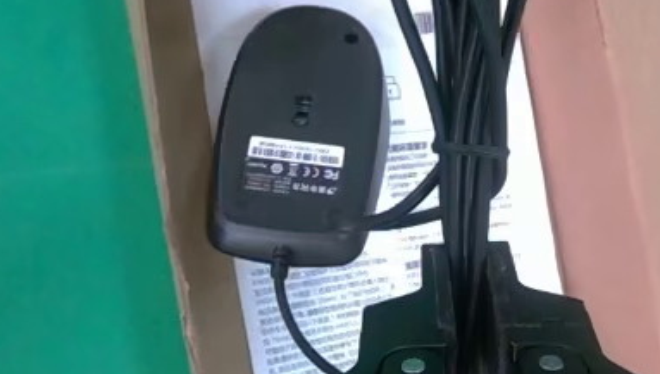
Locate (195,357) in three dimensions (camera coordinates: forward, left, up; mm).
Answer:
(267, 47, -60)

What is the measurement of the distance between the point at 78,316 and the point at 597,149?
21.0cm

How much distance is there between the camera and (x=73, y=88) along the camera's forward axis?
0.28 meters

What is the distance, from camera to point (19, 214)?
266 millimetres

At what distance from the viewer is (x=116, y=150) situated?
28.0cm

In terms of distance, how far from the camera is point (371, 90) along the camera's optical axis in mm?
279

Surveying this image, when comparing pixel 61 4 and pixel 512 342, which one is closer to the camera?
pixel 512 342

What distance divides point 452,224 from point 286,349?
16.0 centimetres

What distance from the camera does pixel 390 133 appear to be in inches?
12.22

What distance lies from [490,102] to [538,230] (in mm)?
204

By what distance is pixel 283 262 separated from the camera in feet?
0.88

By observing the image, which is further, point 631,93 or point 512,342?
point 631,93

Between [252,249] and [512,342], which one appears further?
[252,249]

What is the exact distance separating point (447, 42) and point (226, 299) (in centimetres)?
16.9

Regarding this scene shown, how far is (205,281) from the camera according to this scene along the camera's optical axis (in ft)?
0.92

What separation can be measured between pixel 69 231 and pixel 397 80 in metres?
0.14

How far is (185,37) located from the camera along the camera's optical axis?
11.44 inches

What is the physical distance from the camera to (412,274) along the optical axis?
30.5cm

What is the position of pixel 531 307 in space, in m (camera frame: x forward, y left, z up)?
(0.129, -0.036, -0.021)

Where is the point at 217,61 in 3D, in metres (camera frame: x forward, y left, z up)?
(0.294, 0.041, 0.046)

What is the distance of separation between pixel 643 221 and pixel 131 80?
0.669ft
